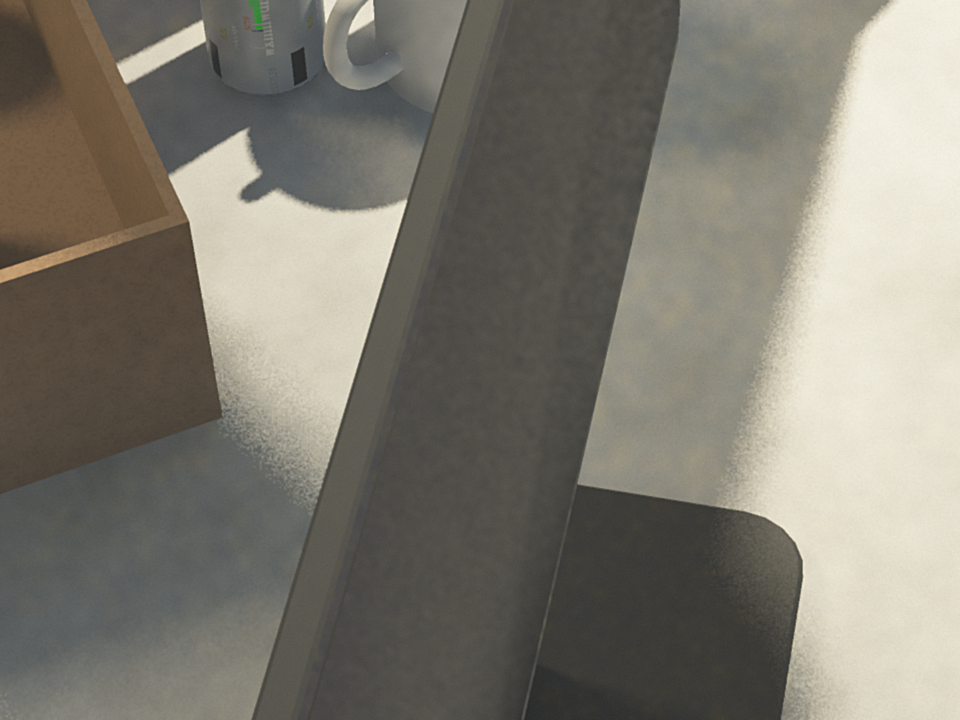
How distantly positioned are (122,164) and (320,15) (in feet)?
0.464

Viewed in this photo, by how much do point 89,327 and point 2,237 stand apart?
146mm

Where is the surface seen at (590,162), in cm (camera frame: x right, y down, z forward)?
(3.3, -5.9, 77.1)

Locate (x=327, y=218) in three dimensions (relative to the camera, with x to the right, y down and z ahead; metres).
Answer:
(-0.064, -0.060, 1.083)

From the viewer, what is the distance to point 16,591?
974 mm

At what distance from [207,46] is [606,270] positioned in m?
0.319

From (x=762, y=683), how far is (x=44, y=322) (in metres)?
0.292

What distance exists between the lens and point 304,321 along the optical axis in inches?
41.34

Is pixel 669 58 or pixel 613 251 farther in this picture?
pixel 669 58

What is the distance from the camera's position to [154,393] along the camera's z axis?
3.256ft

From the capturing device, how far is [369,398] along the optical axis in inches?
19.46

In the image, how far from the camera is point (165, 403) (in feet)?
3.281

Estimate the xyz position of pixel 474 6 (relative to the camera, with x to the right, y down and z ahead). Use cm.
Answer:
(-0.1, -7.7, 55.8)

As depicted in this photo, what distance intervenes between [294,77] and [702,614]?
31.9 cm

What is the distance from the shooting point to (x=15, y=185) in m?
1.094

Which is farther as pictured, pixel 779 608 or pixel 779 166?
pixel 779 166

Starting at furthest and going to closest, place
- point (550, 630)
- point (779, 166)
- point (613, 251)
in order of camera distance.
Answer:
1. point (779, 166)
2. point (550, 630)
3. point (613, 251)

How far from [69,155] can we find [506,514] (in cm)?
46.2

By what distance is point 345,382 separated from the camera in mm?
1031

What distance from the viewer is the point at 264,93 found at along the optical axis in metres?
1.121

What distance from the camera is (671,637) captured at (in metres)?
0.944

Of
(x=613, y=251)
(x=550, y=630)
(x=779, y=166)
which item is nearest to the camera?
(x=613, y=251)

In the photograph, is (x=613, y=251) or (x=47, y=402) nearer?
(x=613, y=251)
